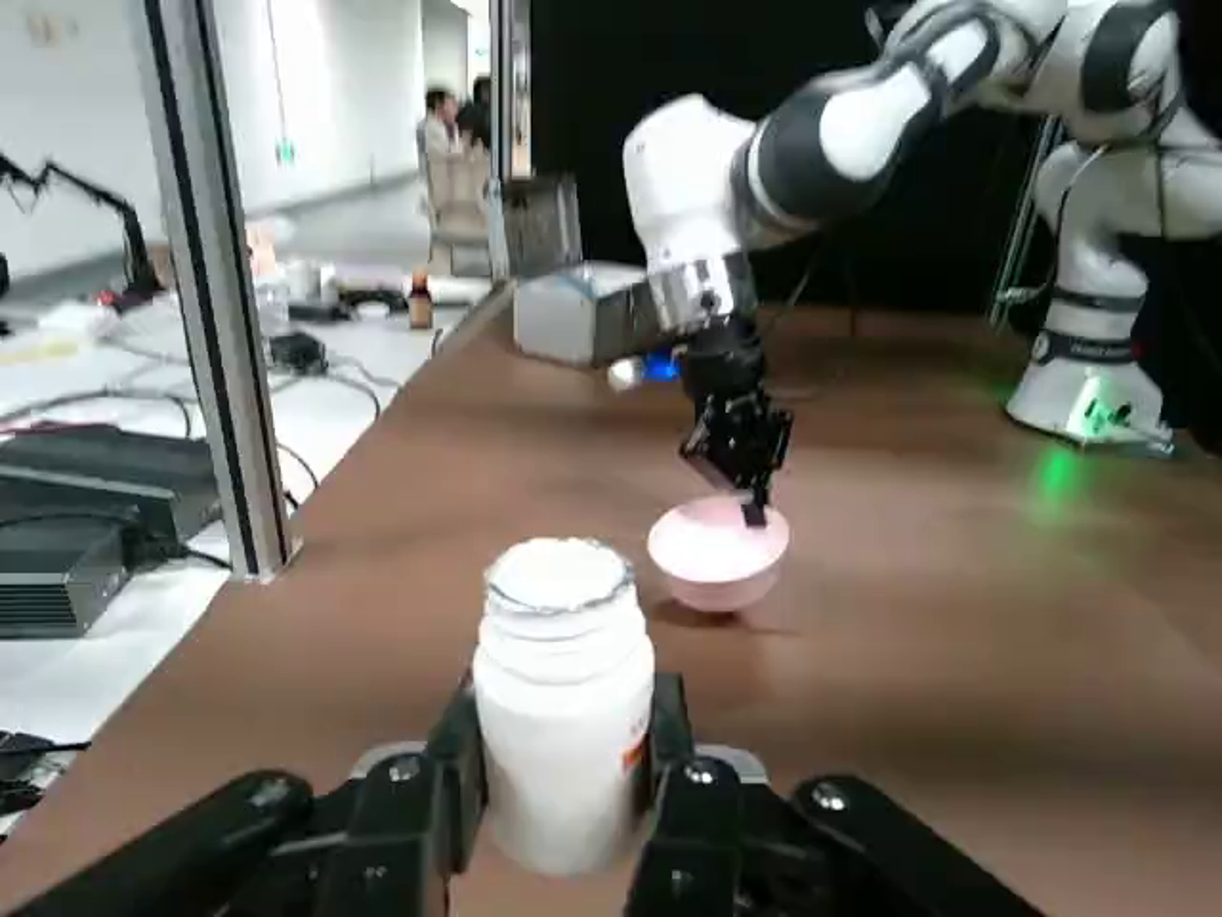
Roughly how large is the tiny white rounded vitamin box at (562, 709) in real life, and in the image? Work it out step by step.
Actual size ≈ 6.1 cm
Endpoints: (562, 539), (562, 875)
Size in pixels = 875 - 539 = 336 px
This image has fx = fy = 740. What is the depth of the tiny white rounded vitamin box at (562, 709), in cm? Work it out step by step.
Distance = focal length × actual size / size in pixels = 740 × 6.1 / 336 = 13.4 cm
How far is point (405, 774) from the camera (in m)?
0.108
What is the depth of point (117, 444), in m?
0.768
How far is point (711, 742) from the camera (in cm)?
53.0
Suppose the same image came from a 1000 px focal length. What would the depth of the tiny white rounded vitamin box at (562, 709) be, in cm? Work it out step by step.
Distance = focal length × actual size / size in pixels = 1000 × 6.1 / 336 = 18.2 cm
